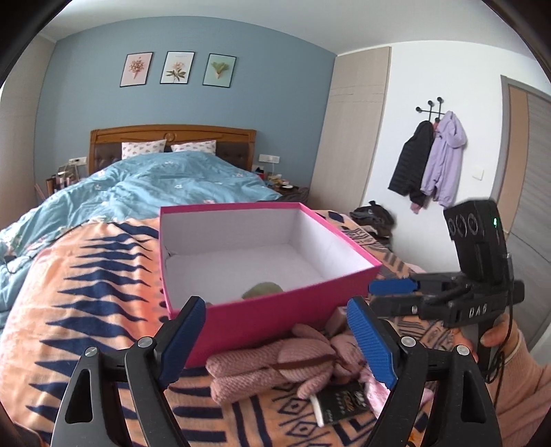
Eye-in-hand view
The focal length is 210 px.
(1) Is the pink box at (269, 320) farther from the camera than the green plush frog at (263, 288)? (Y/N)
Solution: N
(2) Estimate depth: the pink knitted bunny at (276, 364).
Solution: 20.1 cm
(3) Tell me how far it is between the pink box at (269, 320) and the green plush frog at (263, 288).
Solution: 6.6 cm
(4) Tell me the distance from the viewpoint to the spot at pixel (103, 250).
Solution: 34.4 cm
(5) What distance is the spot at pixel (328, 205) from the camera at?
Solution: 238.1 cm
